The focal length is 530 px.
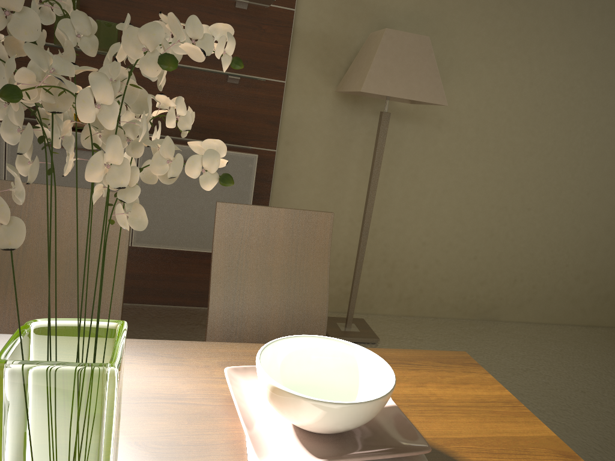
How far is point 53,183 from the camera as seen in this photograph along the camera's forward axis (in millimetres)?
2680

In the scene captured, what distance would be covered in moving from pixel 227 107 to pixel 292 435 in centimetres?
253

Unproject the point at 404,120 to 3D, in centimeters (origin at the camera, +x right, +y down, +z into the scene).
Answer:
(62, -70, 340)

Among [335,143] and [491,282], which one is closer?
[335,143]

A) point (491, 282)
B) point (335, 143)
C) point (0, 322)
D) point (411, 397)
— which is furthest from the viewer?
point (491, 282)

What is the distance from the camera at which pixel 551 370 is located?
3231mm

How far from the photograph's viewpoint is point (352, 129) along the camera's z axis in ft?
11.0

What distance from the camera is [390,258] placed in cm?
362

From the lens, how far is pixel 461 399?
1.07m

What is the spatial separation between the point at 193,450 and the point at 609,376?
10.6 feet

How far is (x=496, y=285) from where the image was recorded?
3.87 metres

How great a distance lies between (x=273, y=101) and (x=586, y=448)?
241 cm

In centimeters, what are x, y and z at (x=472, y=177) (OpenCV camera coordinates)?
(112, -36, 361)

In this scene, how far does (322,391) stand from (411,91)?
217cm

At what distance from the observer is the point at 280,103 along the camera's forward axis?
125 inches

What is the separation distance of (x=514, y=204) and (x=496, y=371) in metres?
1.23

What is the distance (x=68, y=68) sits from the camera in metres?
0.38

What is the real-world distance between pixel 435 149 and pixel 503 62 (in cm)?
71

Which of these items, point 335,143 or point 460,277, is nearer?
point 335,143

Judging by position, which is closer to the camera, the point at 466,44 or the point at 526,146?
the point at 466,44

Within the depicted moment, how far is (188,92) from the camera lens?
304 cm

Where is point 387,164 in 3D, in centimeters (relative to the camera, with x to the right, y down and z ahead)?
(52, -43, 345)

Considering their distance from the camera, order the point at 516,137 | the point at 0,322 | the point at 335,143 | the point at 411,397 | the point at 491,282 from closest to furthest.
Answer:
the point at 411,397, the point at 0,322, the point at 335,143, the point at 516,137, the point at 491,282
